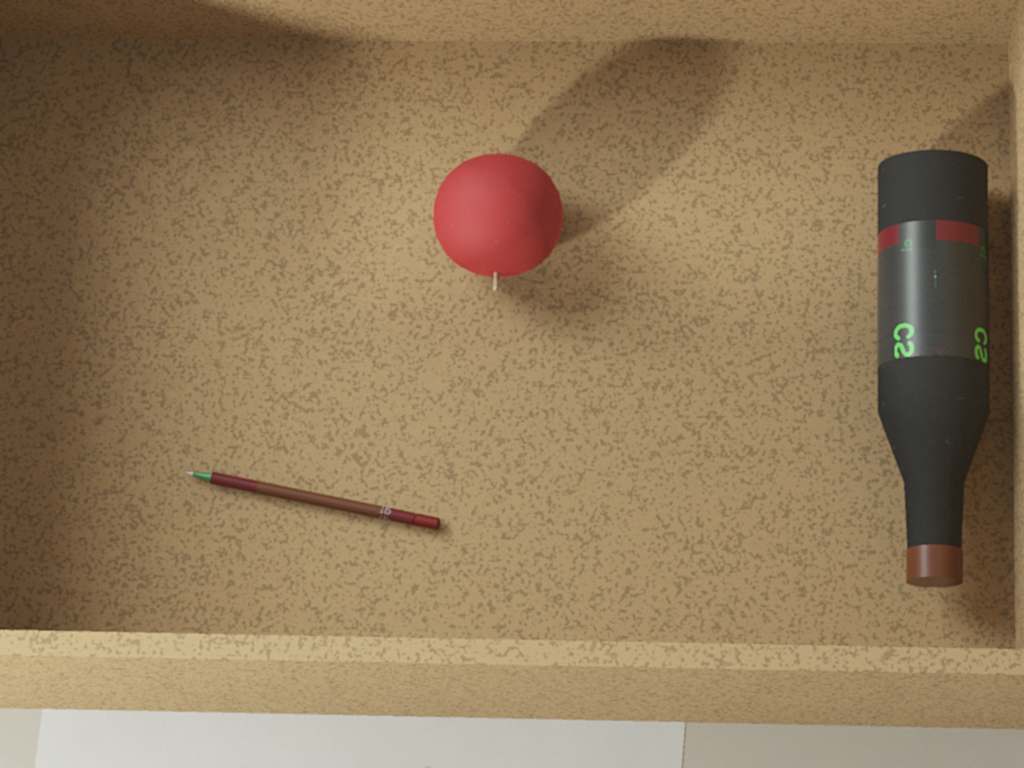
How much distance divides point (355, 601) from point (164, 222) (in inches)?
9.67

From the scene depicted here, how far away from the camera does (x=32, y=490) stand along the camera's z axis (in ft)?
5.576

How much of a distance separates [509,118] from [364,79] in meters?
0.087

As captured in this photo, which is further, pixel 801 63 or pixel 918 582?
pixel 801 63

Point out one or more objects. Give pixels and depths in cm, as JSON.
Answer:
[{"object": "pen", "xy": [319, 499], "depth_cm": 168.0}]

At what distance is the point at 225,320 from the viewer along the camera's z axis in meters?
1.718

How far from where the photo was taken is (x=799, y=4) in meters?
1.684

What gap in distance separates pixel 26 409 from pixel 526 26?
35.2 cm

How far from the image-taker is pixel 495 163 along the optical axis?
65.45 inches

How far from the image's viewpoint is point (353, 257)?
1.723 meters

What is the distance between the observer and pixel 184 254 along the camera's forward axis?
5.675 ft

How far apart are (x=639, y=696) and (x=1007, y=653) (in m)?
0.199

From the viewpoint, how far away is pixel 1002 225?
5.586ft

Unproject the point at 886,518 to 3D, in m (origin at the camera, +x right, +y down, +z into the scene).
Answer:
(0.203, 0.073, 1.664)

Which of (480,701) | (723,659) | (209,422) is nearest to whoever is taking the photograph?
(723,659)

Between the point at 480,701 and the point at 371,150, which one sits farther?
the point at 371,150

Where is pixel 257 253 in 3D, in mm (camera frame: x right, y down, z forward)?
(-143, -73, 1727)

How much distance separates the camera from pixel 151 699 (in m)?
1.626
